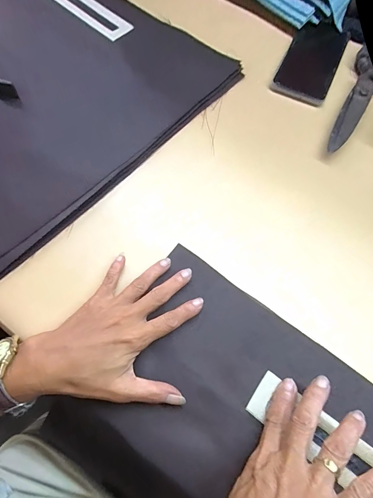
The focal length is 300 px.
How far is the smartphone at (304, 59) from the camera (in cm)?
41.0
